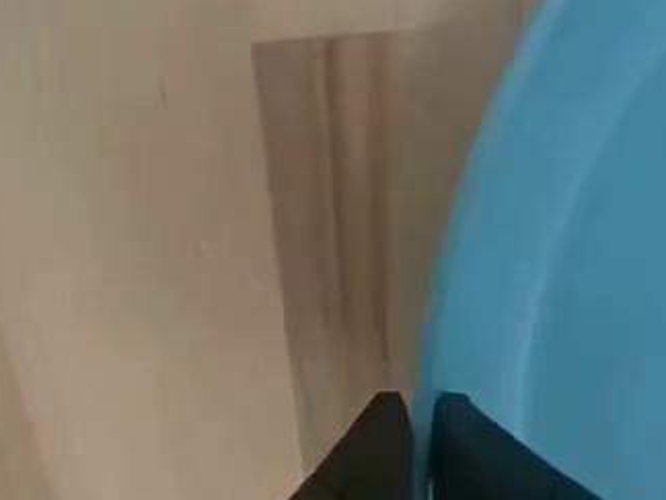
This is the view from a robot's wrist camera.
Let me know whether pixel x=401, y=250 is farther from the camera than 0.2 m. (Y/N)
N

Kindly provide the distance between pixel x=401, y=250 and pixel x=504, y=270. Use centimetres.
approximately 1.6 cm

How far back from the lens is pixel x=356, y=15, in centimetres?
approximately 9.7 cm

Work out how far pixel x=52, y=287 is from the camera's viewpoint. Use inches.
approximately 4.2 in

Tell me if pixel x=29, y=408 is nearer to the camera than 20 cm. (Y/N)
Y

